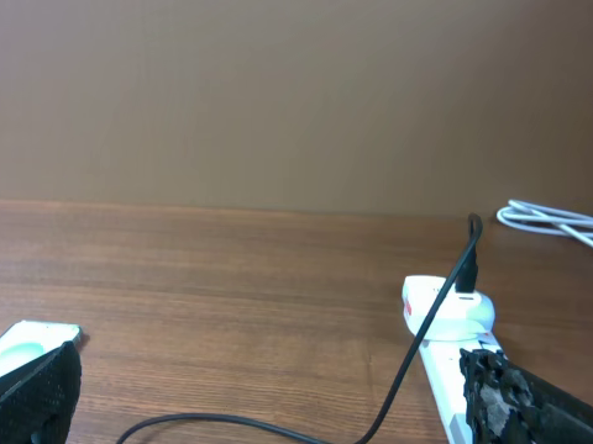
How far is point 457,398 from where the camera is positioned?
0.29 meters

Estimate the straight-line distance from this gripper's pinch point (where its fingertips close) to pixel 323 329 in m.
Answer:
0.30

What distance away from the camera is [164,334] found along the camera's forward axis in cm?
37.0

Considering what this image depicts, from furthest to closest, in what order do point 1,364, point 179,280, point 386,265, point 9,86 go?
point 9,86 → point 386,265 → point 179,280 → point 1,364

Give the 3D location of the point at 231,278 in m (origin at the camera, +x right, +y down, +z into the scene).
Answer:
(-0.076, 0.066, 0.464)

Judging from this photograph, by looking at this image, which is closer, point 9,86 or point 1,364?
point 1,364

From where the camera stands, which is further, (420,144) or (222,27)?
(420,144)

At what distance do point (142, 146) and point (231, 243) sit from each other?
0.22 meters

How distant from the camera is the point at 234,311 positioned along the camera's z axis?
407 millimetres

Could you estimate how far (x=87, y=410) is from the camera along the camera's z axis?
0.953ft

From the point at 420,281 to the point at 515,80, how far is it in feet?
1.11

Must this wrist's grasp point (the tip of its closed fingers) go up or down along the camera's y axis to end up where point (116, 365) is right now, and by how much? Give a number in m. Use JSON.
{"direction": "down", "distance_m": 0.088}

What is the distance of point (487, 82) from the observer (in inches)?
22.20

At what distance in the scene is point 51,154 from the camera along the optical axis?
61.2 cm

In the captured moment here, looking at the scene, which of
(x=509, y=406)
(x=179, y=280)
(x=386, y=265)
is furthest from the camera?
(x=386, y=265)

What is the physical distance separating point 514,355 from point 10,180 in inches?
29.27

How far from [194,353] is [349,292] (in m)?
0.18

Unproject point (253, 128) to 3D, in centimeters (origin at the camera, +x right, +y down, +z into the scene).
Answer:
(-6.4, -13.8, 59.2)

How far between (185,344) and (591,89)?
620 millimetres

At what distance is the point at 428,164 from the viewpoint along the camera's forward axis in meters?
0.62

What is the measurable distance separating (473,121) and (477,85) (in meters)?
0.05

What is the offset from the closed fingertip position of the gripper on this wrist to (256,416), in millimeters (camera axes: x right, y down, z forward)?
(-25, 110, 201)

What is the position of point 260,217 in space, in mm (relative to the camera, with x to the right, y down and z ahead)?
(-57, -7, 620)

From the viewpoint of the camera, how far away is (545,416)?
0.07 meters

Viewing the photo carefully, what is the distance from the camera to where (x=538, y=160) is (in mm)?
613

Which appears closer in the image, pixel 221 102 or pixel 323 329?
pixel 323 329

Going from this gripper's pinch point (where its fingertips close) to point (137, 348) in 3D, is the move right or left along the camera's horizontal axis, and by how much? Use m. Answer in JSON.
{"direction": "left", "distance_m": 0.137}
